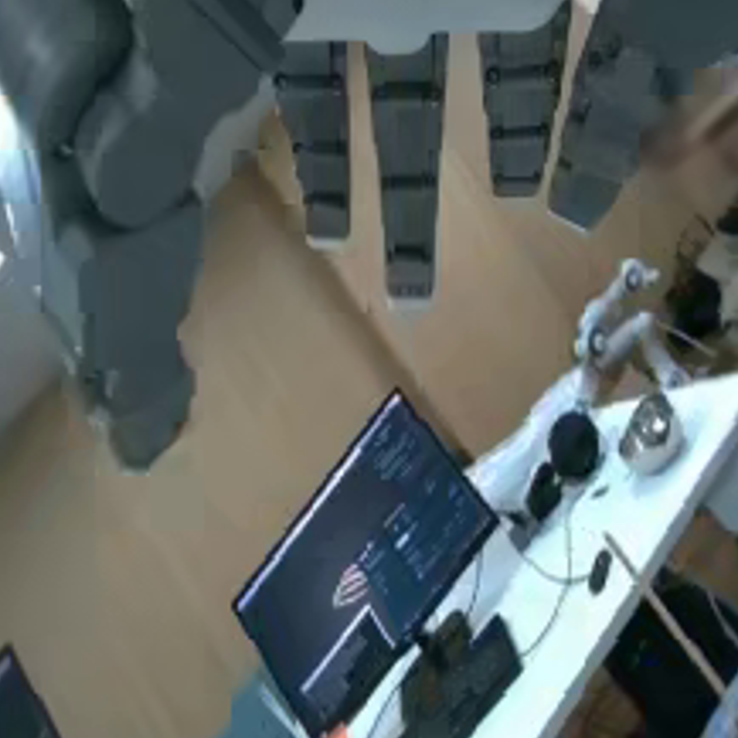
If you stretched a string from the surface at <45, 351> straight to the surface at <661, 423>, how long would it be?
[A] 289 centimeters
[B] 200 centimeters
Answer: [A] 289 centimeters
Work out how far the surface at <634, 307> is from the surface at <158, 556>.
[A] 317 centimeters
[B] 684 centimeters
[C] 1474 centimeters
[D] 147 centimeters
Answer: [A] 317 centimeters
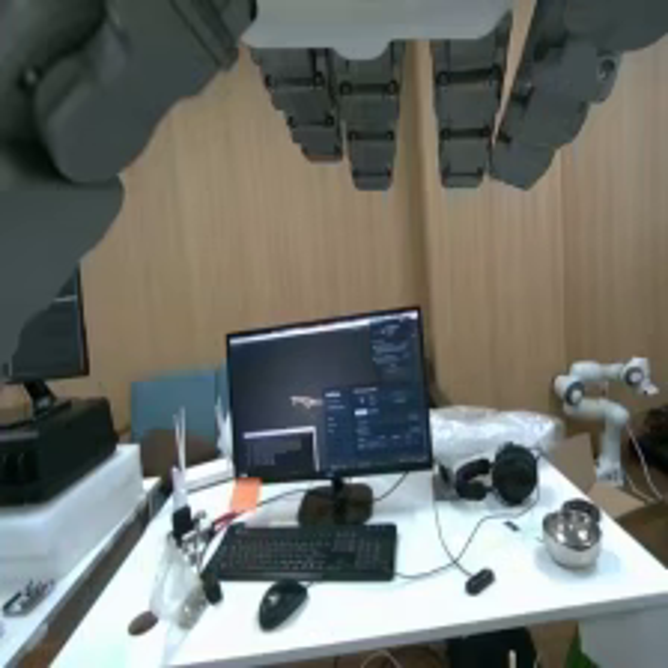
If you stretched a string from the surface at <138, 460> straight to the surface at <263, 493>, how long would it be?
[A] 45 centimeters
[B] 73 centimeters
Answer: [A] 45 centimeters
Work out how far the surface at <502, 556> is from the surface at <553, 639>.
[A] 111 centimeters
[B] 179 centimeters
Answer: [A] 111 centimeters
